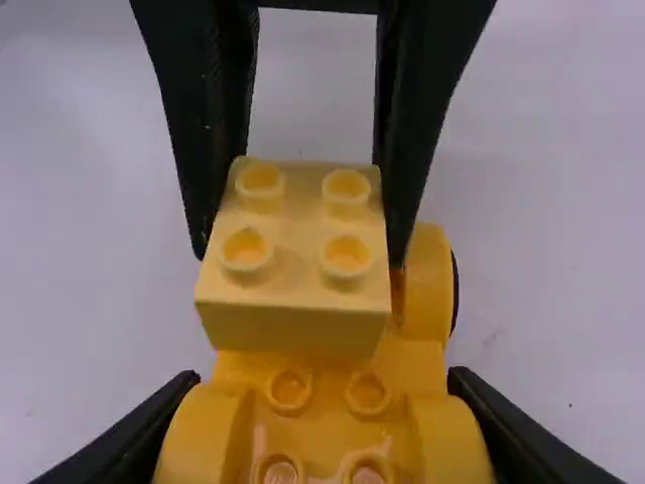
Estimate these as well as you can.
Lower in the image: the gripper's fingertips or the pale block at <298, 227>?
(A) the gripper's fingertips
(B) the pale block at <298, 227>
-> A
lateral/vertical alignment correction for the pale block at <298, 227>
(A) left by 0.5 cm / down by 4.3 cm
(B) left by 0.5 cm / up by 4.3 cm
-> B
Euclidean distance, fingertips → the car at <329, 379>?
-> 1.2 cm
